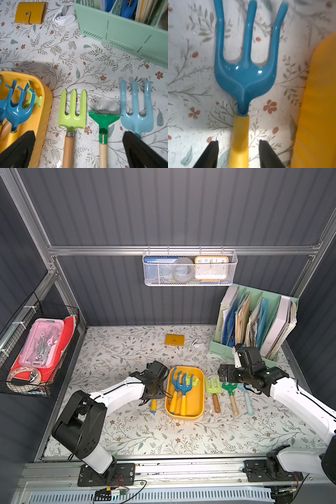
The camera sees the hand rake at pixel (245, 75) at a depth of 11.9 cm.
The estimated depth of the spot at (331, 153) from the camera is 8.1 cm.
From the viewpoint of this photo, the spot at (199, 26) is 11.3 cm away.
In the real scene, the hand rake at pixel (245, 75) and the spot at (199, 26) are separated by 7.4 cm, point to point.
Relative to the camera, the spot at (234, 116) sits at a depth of 11.6 cm.
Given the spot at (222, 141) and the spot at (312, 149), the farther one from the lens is the spot at (222, 141).
